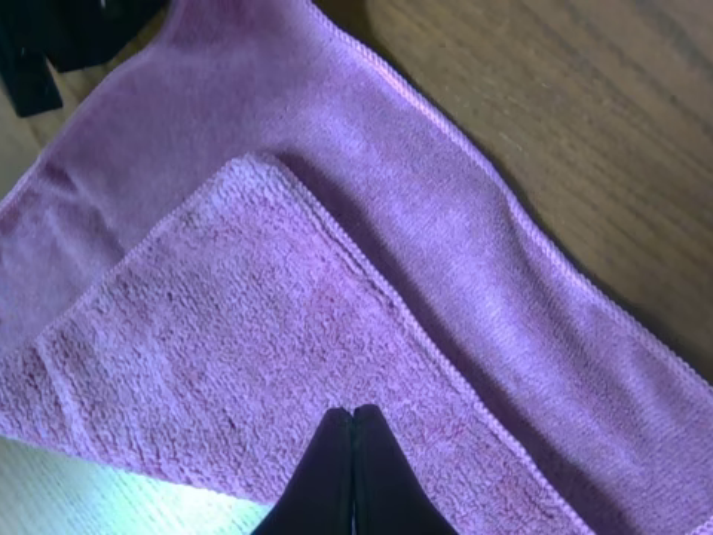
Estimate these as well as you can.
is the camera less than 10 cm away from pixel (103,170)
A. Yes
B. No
B
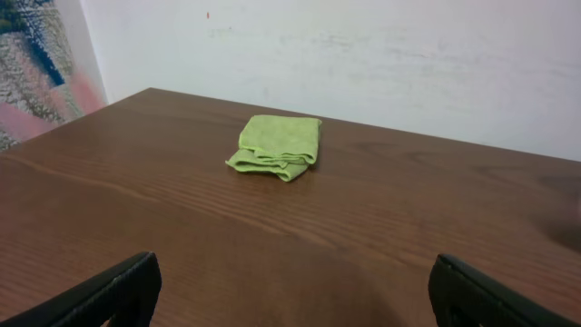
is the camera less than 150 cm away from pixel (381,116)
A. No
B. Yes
B
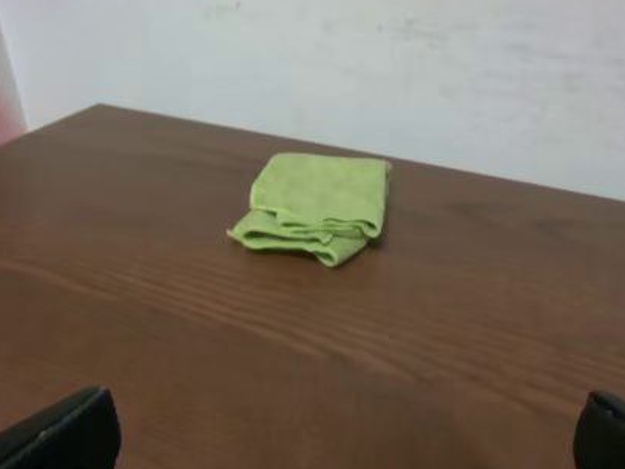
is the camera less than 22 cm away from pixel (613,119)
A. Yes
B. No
B
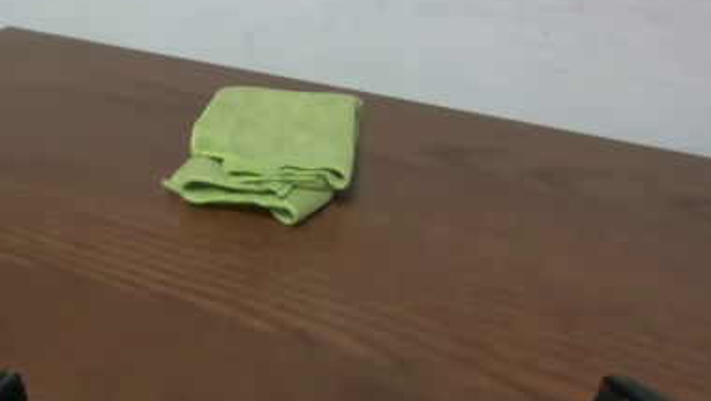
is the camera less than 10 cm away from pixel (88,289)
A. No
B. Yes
A
